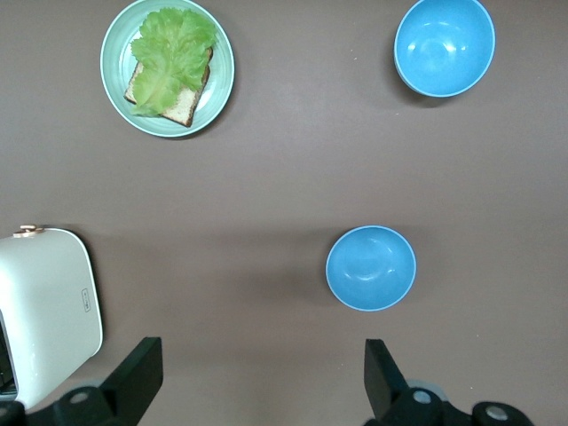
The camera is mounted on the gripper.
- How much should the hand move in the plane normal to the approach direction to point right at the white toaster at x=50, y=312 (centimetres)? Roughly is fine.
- 32 cm to the left / 10 cm down
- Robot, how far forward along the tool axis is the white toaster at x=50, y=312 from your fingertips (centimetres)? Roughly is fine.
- 30 cm
